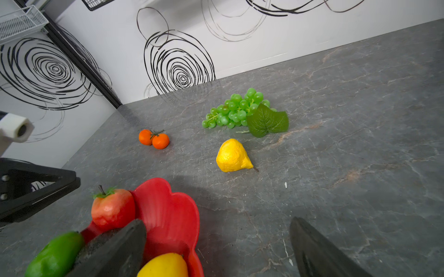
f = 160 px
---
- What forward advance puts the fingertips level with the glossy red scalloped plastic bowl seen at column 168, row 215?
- 0.112 meters
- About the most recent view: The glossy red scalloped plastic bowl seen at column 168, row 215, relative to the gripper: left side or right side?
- Left
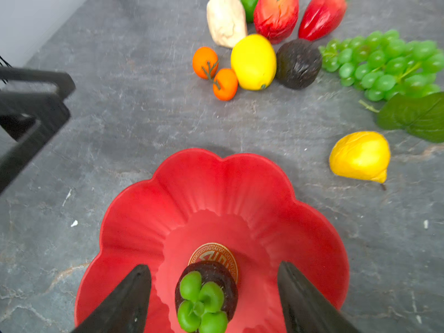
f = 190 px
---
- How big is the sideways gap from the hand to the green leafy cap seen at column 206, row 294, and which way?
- Left: 0.004 meters
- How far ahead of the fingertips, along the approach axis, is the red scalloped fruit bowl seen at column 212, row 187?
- 0.135 meters
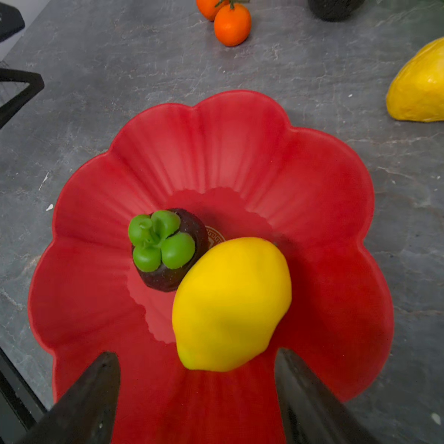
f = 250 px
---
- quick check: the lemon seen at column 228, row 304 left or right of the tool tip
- Right
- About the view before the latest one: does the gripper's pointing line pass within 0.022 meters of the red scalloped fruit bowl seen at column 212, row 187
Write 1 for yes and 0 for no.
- 0
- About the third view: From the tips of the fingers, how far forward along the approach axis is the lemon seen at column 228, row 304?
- 0.042 meters
